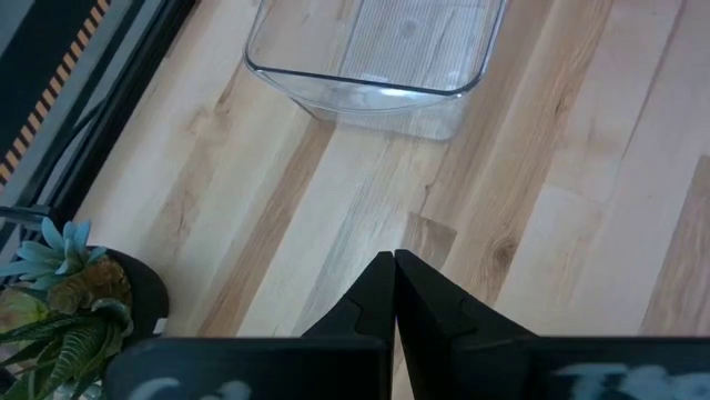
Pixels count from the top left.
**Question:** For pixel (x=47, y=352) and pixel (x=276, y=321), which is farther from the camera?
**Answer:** pixel (x=276, y=321)

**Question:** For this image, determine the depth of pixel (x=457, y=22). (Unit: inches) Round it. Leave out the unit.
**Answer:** 13

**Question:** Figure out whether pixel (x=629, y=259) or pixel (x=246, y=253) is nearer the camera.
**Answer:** pixel (x=629, y=259)

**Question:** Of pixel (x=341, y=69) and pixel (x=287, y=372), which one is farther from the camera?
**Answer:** pixel (x=341, y=69)

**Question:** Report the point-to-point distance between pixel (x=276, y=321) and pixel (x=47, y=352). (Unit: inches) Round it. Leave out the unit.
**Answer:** 6

